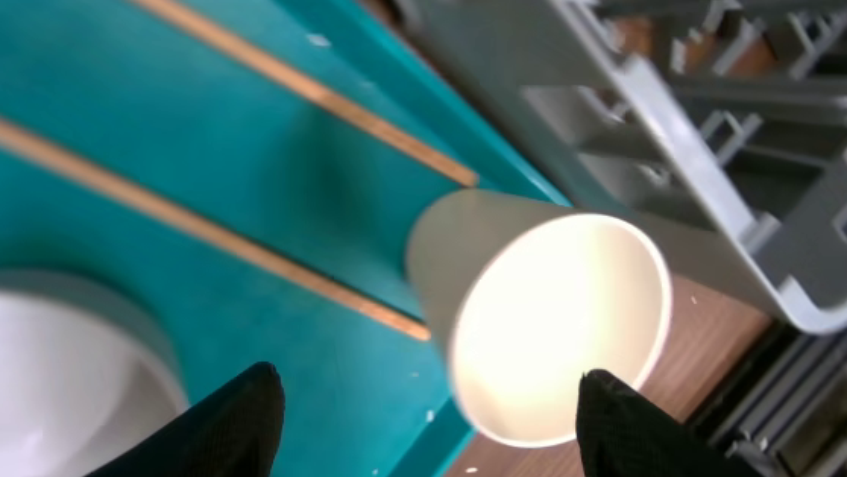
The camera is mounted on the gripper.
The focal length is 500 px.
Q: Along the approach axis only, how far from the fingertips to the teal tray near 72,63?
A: That'd be 95 mm.
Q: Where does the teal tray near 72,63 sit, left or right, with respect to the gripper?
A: I'd say left.
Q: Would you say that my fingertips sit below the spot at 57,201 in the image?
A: Yes.
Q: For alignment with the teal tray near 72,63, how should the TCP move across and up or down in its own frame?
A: Move 118 mm left and 46 mm up.
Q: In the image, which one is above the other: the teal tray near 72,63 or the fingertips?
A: In the image, the teal tray near 72,63 is above the fingertips.
